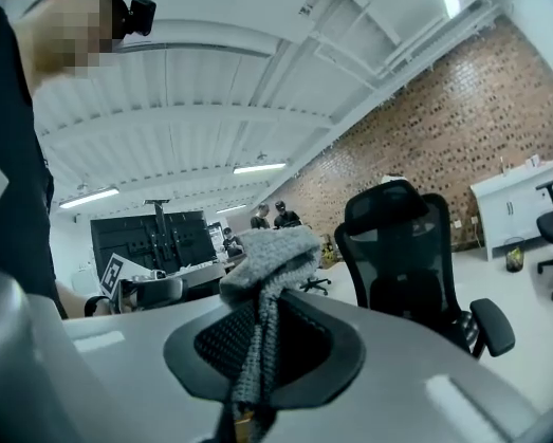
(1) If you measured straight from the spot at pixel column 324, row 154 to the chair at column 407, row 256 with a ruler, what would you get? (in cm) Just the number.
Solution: 313
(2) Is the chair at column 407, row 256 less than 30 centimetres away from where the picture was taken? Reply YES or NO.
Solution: NO.
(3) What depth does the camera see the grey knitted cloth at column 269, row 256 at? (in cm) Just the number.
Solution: 10
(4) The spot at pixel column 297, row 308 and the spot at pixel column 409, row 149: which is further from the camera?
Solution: spot at pixel column 409, row 149
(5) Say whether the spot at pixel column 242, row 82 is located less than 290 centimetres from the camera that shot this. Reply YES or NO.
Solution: YES.
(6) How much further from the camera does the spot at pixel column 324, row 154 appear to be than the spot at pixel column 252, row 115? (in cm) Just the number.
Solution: 129
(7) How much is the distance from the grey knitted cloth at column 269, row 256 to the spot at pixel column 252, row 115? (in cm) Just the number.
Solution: 238
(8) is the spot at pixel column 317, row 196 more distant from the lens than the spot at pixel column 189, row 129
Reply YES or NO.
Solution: YES.
